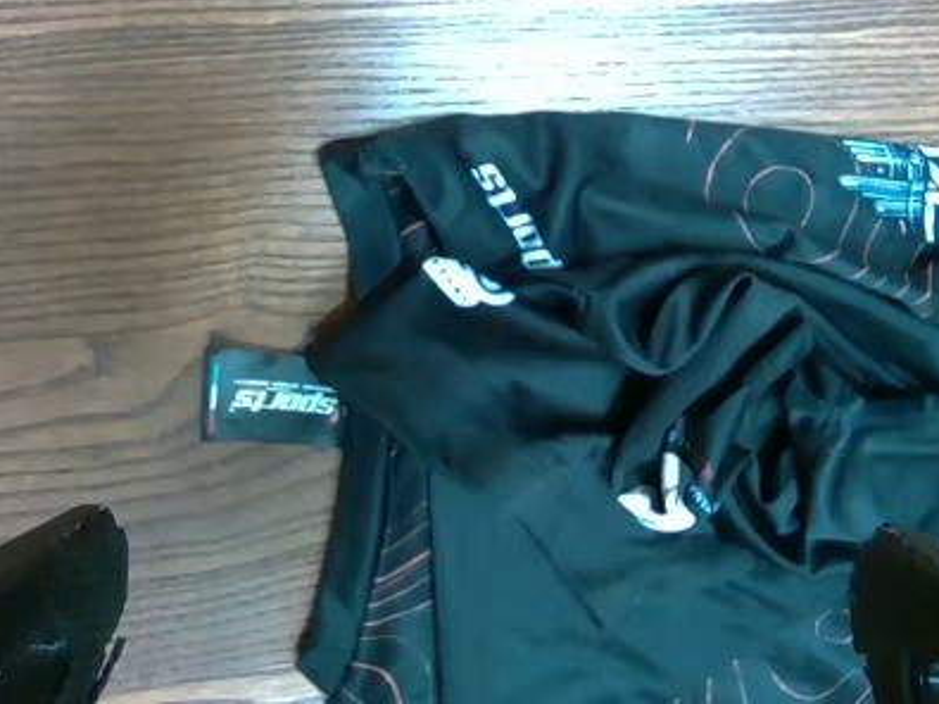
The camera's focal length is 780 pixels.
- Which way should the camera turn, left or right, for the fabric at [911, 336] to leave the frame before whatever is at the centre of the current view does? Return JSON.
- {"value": "left"}
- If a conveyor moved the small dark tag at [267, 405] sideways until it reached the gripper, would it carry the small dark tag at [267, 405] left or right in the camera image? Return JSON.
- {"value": "right"}
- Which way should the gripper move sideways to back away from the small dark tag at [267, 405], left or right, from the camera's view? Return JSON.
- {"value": "right"}
